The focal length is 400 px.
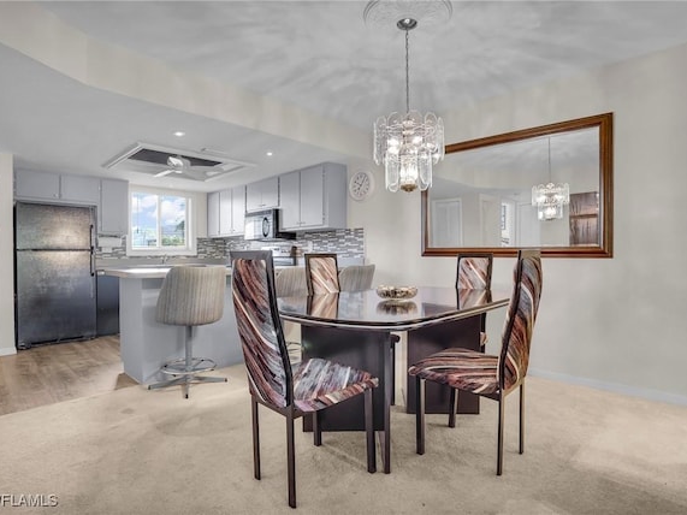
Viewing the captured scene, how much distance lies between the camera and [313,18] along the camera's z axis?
2252 mm

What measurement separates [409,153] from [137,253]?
499 cm

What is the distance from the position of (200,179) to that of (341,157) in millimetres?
1771

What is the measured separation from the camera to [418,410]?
6.30 feet

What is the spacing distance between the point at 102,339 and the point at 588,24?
5.46m

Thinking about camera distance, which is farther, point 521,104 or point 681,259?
point 521,104

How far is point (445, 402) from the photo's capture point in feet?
7.81

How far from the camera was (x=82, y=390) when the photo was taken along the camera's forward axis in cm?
294

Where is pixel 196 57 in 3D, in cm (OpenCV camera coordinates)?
(-98, -134, 272)

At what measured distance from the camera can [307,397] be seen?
1.55 m

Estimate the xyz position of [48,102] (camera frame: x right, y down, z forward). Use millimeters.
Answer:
(-2005, -1055, 2816)

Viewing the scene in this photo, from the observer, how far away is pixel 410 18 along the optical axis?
2.20 meters

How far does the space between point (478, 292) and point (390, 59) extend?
1.68m

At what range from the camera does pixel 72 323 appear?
475 cm

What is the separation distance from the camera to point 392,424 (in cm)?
227

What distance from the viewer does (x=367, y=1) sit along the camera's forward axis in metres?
2.10

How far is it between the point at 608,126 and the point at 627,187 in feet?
1.48

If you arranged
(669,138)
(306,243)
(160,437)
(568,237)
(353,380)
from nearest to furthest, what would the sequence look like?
(353,380)
(160,437)
(669,138)
(568,237)
(306,243)

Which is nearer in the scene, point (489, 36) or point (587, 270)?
point (489, 36)

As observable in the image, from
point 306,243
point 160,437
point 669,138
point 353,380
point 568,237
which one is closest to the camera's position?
point 353,380

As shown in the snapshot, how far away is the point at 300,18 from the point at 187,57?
3.04 ft

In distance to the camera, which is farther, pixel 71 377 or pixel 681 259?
pixel 71 377

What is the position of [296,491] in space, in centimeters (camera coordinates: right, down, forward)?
(-18, 93, 161)
